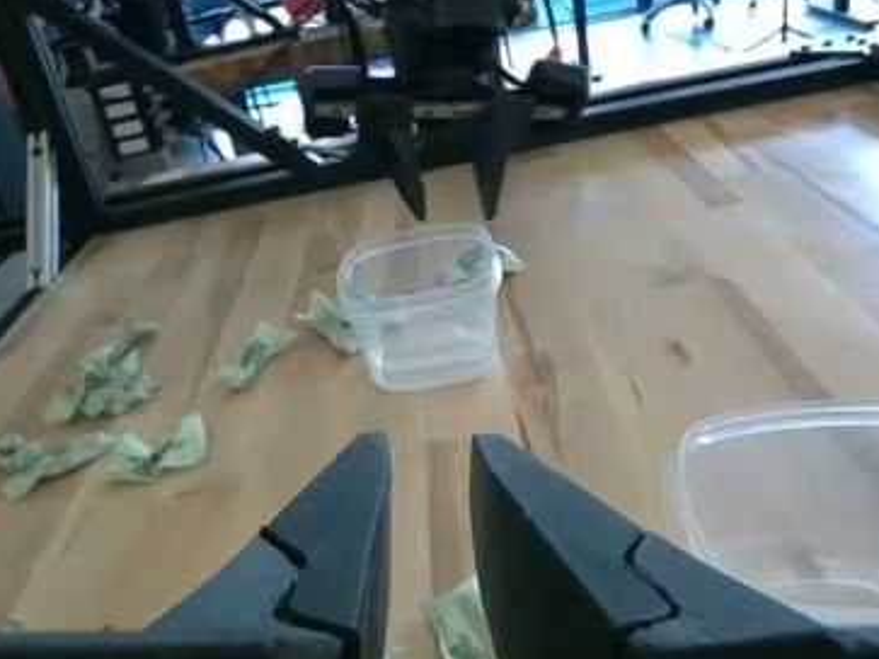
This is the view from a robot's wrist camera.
Question: how much sideways and how much vertical for the gripper to target the packet
Answer: right: 20 mm and down: 130 mm

Question: So how far away from us is the packet in this picture?
Answer: 265 mm

